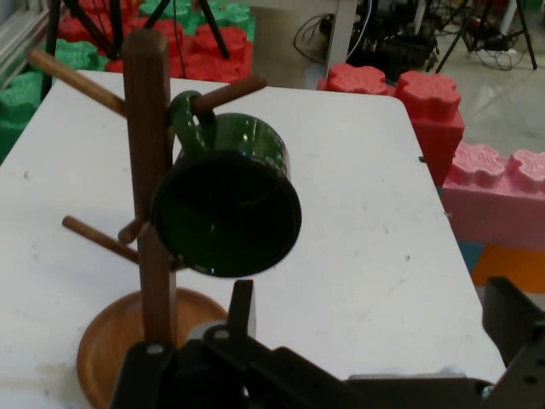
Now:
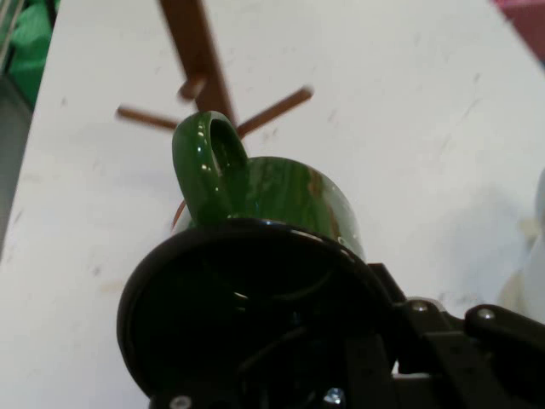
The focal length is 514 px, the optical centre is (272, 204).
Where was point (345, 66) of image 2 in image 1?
hidden
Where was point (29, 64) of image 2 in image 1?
[8, 124]
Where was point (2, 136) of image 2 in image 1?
out of view
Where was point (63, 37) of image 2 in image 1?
[46, 115]
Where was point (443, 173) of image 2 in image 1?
[356, 343]
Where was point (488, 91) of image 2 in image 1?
[413, 274]
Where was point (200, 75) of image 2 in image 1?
[146, 216]
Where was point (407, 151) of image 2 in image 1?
[329, 312]
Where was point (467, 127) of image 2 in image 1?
[387, 303]
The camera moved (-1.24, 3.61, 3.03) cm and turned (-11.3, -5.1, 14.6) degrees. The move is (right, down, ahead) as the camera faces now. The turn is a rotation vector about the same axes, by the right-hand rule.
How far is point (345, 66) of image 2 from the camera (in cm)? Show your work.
Match in image 1: hidden, so can't triangulate
Depth ≈ 62.5 cm
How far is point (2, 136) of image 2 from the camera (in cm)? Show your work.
Match in image 1: out of view, so can't triangulate
Depth ≈ 94.9 cm
